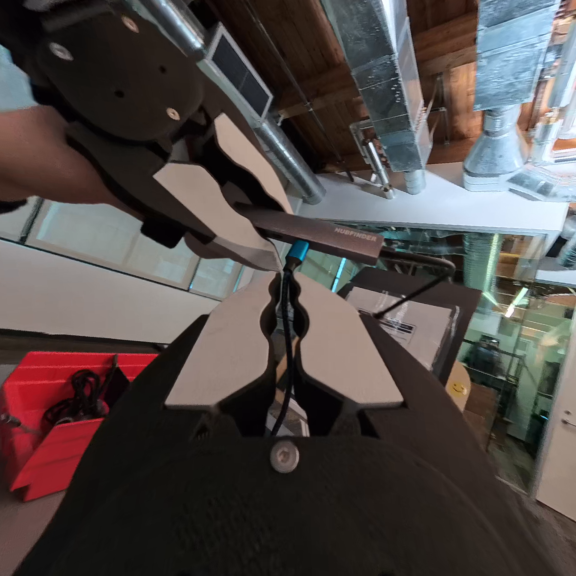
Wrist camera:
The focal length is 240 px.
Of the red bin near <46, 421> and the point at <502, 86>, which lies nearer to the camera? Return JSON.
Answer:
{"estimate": "red bin near <46, 421>"}
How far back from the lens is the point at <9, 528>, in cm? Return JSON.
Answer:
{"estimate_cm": 25.6}
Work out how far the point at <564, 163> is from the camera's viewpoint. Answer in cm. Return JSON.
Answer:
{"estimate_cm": 205.0}
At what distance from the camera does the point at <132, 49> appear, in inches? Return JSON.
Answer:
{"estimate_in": 4.5}
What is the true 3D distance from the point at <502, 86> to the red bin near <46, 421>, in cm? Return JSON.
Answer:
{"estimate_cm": 261.0}
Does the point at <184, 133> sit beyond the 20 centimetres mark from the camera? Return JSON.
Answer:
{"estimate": false}
